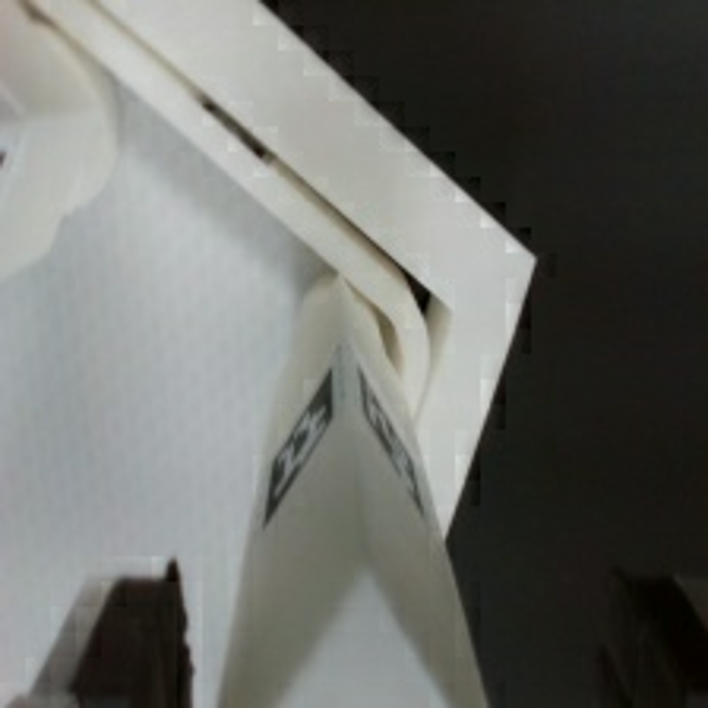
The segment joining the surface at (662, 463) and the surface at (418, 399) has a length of 11 cm.
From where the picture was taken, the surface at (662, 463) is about 21 cm away.
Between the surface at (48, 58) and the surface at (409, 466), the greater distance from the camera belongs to the surface at (48, 58).
